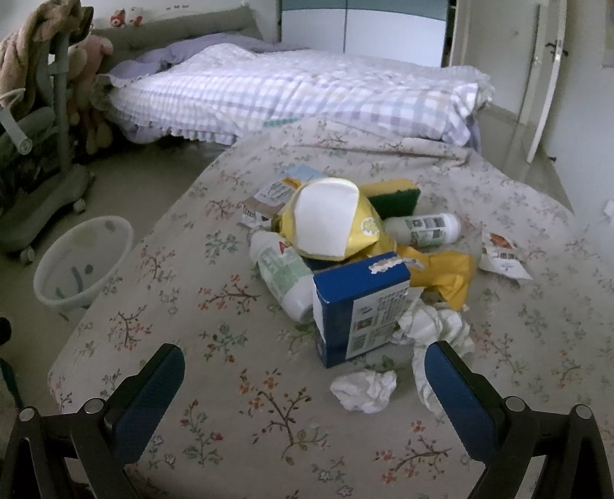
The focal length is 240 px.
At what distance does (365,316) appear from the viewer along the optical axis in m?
0.163

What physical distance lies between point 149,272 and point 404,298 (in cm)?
25.2

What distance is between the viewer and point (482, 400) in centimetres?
5.5

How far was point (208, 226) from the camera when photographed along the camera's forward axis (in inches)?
12.02

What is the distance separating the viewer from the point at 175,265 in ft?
0.817

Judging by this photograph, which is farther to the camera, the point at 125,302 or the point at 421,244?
the point at 421,244

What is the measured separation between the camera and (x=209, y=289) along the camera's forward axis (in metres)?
0.225

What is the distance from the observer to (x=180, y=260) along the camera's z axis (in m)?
0.255

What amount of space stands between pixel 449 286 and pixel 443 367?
145 millimetres

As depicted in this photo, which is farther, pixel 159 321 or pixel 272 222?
pixel 272 222

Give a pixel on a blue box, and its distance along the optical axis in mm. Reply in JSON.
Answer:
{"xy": [361, 307], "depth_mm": 155}

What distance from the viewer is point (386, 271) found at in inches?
6.13

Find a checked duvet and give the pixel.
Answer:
(292, 88)

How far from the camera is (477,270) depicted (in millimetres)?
255

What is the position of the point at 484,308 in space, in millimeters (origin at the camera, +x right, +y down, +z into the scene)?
(184, 57, 212)

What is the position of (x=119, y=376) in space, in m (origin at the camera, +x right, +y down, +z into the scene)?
(-0.160, 0.105, 0.156)

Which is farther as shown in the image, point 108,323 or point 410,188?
point 410,188

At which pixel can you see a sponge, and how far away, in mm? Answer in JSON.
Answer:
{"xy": [392, 196], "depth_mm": 288}

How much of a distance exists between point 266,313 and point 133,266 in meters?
0.178

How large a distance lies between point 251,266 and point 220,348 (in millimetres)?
93
